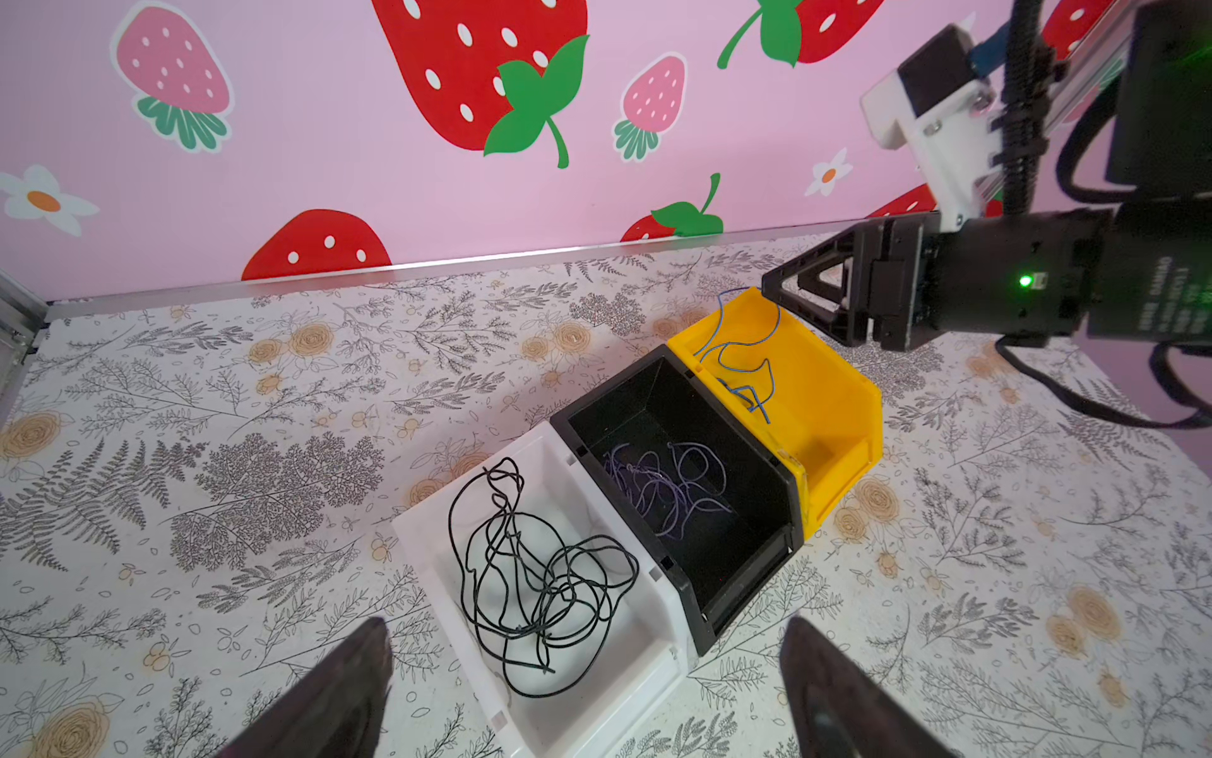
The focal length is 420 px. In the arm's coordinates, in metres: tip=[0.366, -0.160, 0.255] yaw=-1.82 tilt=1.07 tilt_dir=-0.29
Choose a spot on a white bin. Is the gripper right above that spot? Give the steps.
White bin: at (420, 524)
Spot straight below the gripper: (556, 687)
Error right in the picture ≈ -0.090 m
Error up in the picture ≈ 0.079 m
Picture right, in the arm's axes = (cos(yaw), sin(yaw)) = (cos(-1.82), sin(-1.82)) = (-0.247, -0.969)
Picture up, in the arm's axes = (-sin(yaw), cos(yaw)) = (0.969, -0.247)
Move = error right × picture right + error up × picture up = -0.090 × (-0.247, -0.969) + 0.079 × (0.969, -0.247) = (0.099, 0.068) m
New position = tip + move = (0.366, -0.160) + (0.099, 0.068) = (0.465, -0.092) m
Distance to move = √(0.099² + 0.068²) = 0.120 m
Lined up (within 0.02 m)? 0.120 ≥ 0.02, so no
